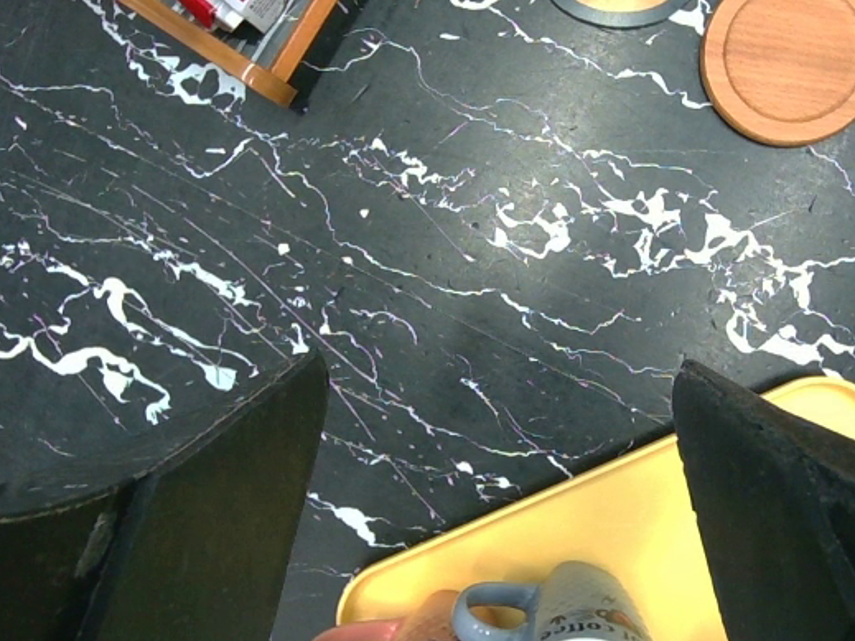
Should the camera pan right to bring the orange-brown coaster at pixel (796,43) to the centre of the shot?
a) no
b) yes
b) yes
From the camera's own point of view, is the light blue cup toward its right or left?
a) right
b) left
a) right
